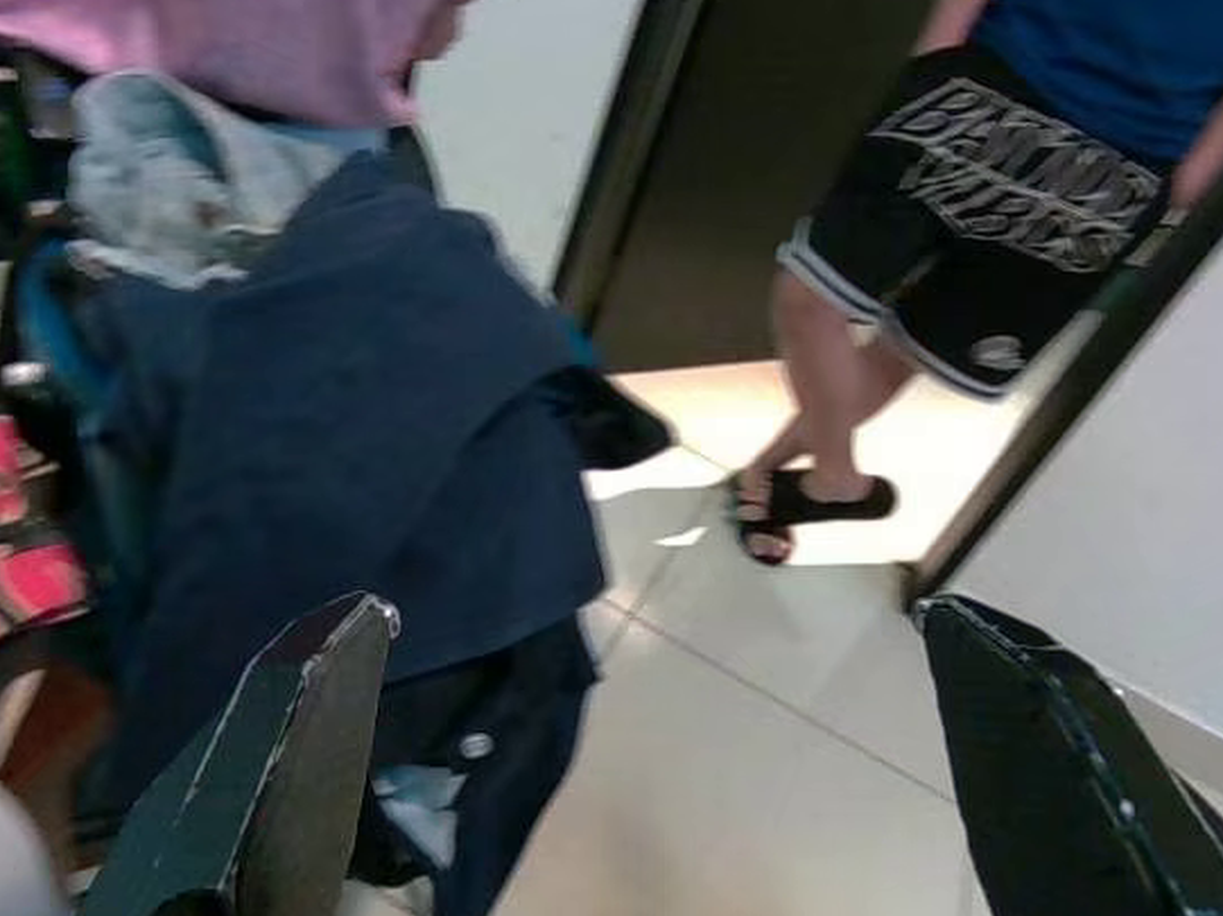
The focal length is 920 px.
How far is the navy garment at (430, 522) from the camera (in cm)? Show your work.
Actual size ≈ 18.1 cm
Opposite edges: (169, 467), (600, 559)
Apparent size = √((600 − 169)² + (559 − 467)²) = 441 px
Distance = focal length × actual size ÷ apparent size = 920 × 18.1 ÷ 441 = 37.8 cm
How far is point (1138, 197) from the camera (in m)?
1.062
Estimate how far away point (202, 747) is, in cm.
7.7
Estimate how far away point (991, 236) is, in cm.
111.2
